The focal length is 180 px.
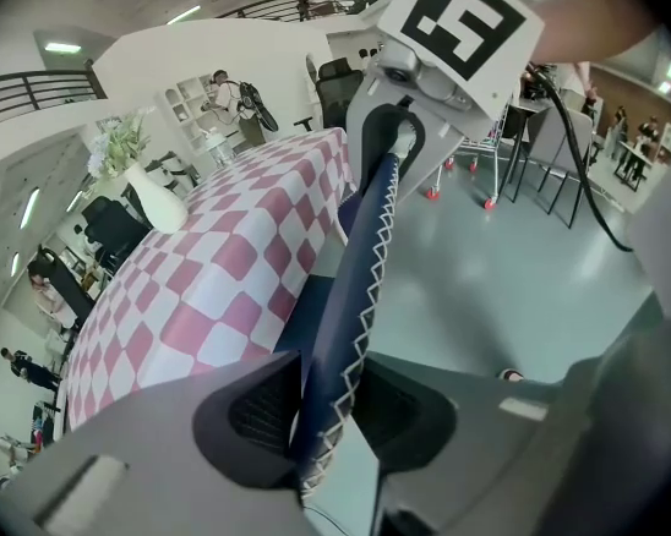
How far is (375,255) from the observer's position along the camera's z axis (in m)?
0.10

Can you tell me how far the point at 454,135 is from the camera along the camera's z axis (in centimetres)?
10.8

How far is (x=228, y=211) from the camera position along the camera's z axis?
35.6 cm

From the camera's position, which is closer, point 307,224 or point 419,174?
point 419,174

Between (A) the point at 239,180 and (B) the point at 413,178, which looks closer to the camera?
(B) the point at 413,178

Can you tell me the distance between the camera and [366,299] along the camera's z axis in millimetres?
93

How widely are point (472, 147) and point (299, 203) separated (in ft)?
4.66

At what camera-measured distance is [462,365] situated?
0.67m

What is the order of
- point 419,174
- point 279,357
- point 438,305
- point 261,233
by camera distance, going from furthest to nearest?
1. point 438,305
2. point 261,233
3. point 419,174
4. point 279,357

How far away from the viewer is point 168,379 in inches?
6.97

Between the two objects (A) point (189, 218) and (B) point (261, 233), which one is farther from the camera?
(A) point (189, 218)

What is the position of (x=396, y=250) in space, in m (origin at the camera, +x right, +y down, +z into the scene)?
(0.380, -0.110, 1.131)

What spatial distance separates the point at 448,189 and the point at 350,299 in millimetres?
1747

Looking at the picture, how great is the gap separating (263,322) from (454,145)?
399 mm

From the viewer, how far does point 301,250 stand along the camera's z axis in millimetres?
453

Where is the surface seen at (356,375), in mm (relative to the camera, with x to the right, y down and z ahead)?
(10, 48, 77)

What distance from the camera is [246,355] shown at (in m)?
0.32

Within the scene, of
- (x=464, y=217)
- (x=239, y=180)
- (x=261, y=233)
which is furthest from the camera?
(x=464, y=217)

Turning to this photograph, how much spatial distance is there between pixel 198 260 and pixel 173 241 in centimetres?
19.2

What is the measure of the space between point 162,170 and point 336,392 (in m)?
3.37

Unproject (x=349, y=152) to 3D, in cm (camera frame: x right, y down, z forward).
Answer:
(1.5, -11.4, 16.4)

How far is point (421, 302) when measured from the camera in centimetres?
88.9
